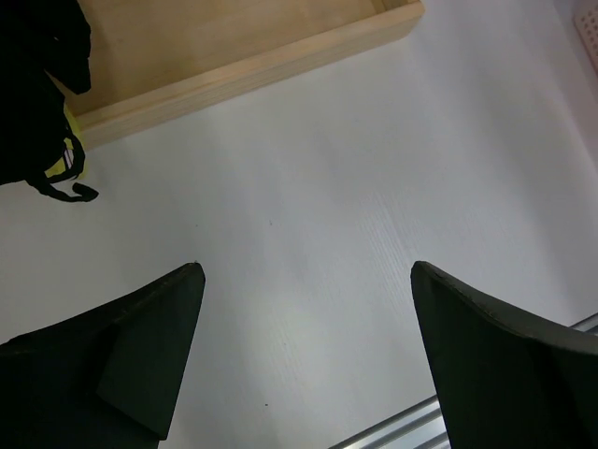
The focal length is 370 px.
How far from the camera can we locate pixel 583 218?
502 millimetres

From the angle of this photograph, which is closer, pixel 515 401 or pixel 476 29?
pixel 515 401

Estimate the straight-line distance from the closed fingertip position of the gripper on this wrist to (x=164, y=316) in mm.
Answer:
58

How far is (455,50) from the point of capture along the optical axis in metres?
0.494

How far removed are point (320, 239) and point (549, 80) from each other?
403 mm

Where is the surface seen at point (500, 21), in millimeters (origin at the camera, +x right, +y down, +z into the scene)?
(277, -286, 508)

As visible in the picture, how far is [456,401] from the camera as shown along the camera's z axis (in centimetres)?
10.5

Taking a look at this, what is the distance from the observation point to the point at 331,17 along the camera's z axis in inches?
18.39

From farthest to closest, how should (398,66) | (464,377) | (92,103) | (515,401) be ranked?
(398,66)
(92,103)
(464,377)
(515,401)

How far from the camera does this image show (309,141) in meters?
0.454

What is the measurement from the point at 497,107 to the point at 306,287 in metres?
0.359

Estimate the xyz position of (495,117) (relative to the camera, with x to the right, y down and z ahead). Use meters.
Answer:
(0.262, -0.147, 0.495)

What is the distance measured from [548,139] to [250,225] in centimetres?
42.7

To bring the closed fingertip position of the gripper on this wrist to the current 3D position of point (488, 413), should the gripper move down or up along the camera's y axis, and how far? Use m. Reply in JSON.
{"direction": "down", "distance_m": 0.026}

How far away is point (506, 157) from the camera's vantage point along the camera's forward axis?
0.492 m

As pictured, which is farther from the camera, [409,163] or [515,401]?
[409,163]

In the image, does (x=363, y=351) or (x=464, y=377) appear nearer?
(x=464, y=377)

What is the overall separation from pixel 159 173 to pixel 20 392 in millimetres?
397

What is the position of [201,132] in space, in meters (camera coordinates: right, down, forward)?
(-0.123, -0.111, 0.436)

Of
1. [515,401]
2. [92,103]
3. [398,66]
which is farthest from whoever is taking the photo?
[398,66]

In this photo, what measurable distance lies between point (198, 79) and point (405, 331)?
0.380m

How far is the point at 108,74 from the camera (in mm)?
421

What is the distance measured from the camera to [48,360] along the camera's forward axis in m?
0.063

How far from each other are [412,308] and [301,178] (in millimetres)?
213

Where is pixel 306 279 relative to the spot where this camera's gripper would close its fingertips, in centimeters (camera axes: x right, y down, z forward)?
(0.3, 4.6, 29.0)

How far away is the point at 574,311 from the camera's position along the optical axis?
1.600ft

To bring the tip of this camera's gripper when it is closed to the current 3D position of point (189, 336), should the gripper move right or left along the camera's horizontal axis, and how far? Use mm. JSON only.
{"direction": "left", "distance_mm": 44}
